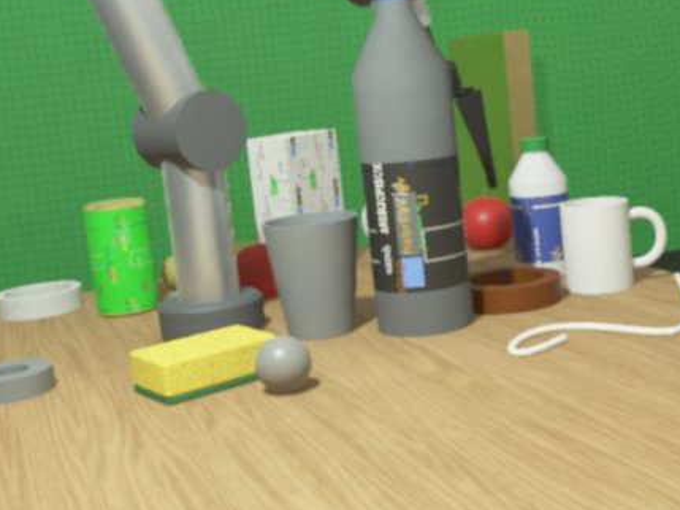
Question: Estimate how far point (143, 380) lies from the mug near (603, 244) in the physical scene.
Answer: About 45.3 centimetres.

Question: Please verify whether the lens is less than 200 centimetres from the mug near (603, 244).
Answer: Yep.

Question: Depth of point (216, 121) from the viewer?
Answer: About 101.4 centimetres.

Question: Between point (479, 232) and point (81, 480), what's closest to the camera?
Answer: Point (81, 480).

